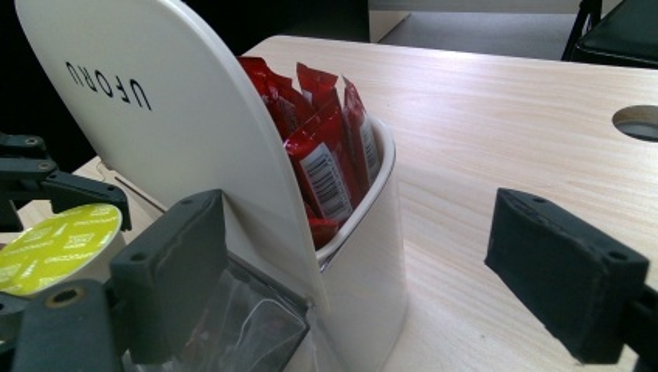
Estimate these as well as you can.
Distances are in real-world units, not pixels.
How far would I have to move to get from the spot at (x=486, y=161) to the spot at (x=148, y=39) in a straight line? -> ~11.0 inches
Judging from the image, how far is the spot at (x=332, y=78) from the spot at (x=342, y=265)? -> ~2.8 inches
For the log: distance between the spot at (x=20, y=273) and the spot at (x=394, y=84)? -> ~14.9 inches
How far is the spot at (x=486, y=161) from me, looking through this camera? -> ~11.5 inches
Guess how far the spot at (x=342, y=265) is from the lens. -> ~4.3 inches
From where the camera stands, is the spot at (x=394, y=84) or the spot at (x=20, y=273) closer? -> the spot at (x=20, y=273)
